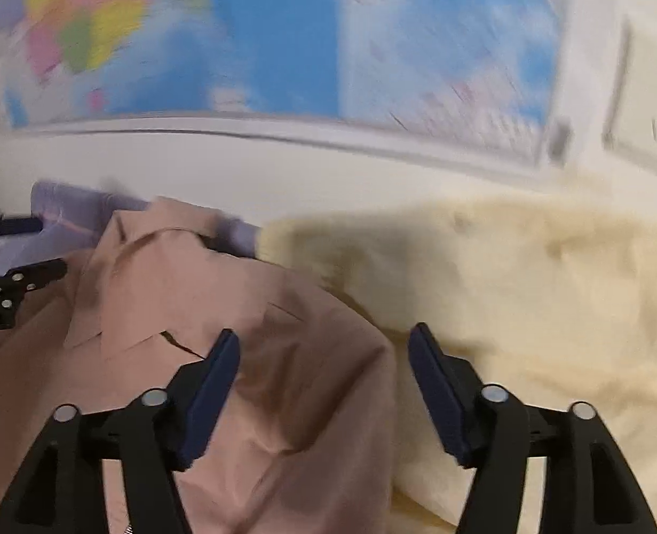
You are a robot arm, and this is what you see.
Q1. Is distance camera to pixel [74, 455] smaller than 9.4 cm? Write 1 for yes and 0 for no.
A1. 1

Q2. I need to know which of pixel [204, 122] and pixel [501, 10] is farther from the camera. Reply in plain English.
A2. Pixel [204, 122], it's more distant.

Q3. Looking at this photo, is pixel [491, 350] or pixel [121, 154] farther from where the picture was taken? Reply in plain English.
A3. Pixel [121, 154], I'd say.

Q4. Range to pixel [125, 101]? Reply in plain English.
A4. Its depth is about 24.4 cm.

